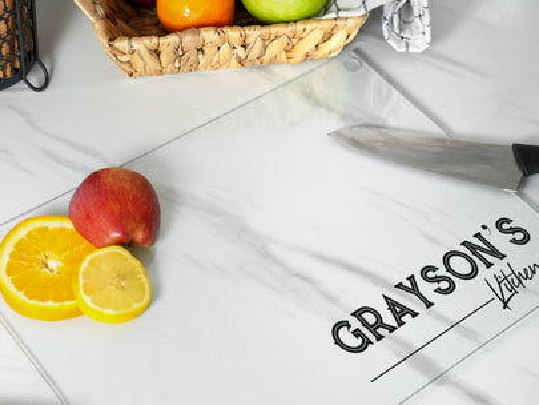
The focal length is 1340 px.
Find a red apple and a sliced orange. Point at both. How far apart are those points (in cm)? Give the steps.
Red apple: at (116, 208), depth ≈ 104.3 cm
Sliced orange: at (41, 267), depth ≈ 104.0 cm
Difference in the image plane ≈ 7.3 cm
Depth difference = 104.3 - 104.0 = 0.3 cm
Total distance = sqrt(difference in the image plane^2 + depth difference^2) = sqrt(7.3^2 + 0.3^2) = 7.3 cm
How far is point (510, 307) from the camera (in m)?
1.072
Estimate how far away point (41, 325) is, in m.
1.032
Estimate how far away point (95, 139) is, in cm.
115.4
